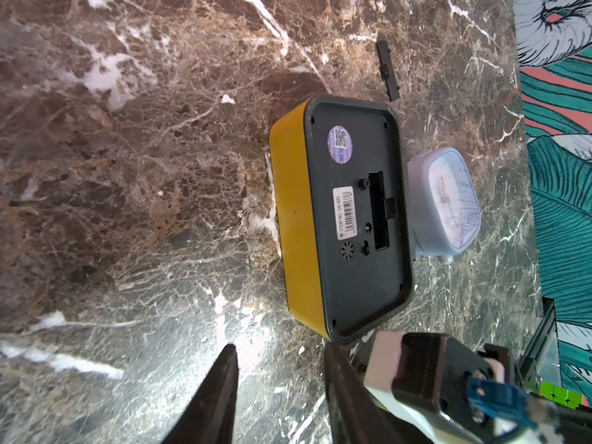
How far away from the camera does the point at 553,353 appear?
622 millimetres

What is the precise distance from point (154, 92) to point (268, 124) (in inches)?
2.86

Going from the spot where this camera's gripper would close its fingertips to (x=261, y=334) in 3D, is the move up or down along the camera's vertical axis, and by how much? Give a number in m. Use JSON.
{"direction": "down", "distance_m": 0.023}

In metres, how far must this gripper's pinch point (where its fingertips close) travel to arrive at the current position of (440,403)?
0.073

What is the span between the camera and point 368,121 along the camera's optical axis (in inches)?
7.20

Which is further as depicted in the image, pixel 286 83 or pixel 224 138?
pixel 286 83

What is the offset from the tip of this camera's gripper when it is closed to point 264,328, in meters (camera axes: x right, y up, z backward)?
(-0.016, -0.020, -0.075)

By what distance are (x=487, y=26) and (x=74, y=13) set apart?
0.571 m

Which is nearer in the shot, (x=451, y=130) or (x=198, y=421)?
(x=198, y=421)

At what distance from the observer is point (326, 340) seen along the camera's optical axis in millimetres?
207

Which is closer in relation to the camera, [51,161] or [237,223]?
[51,161]

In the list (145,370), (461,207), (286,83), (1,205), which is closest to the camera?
(1,205)

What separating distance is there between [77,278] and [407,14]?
0.374m

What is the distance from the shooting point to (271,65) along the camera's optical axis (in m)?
0.176

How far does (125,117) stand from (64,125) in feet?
0.084

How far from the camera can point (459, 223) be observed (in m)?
0.247

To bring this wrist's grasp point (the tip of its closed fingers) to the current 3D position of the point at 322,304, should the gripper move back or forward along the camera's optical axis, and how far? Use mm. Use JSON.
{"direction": "forward", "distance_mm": 55}

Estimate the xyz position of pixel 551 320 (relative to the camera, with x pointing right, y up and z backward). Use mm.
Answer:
(600, -218, -639)

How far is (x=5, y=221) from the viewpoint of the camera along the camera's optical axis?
9.6 centimetres

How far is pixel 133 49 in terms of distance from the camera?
4.88 inches

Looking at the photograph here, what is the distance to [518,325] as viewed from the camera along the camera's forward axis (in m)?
0.498

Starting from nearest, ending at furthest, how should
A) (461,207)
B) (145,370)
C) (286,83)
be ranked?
(145,370)
(286,83)
(461,207)

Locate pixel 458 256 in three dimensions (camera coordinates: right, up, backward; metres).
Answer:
(0.216, -0.043, -0.351)

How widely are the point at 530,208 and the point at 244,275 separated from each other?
2.155 feet

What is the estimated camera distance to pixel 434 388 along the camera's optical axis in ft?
0.363

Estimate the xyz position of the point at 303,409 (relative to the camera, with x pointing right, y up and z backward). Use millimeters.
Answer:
(5, -132, -192)

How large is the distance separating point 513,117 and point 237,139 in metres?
0.582
